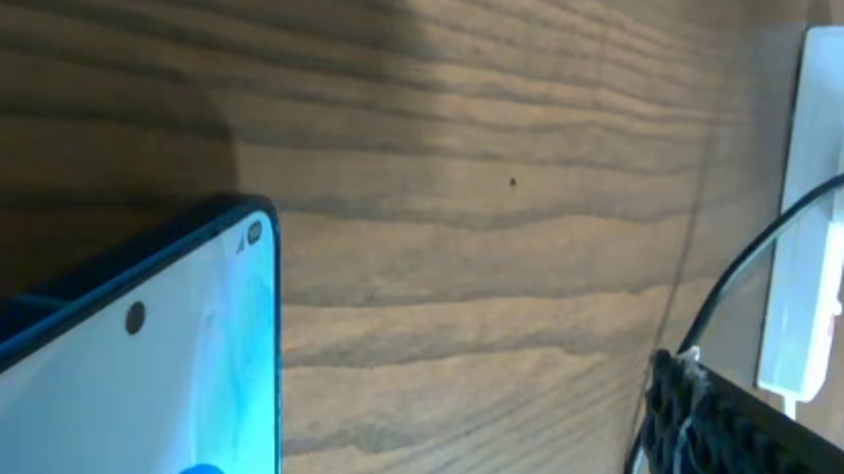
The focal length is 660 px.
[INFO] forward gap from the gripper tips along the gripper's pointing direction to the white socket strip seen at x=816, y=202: 231 mm
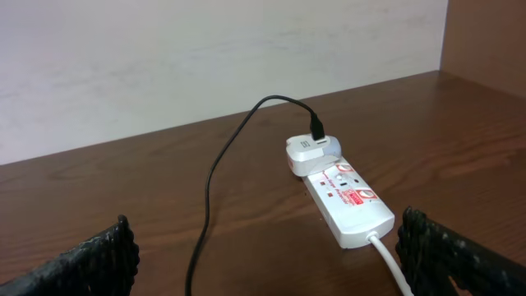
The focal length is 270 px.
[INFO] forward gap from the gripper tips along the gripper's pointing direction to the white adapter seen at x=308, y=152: 251 mm
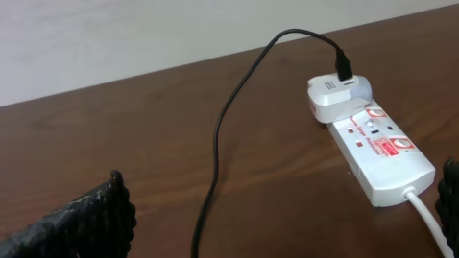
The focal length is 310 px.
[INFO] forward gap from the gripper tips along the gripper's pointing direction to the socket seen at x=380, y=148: 181 mm
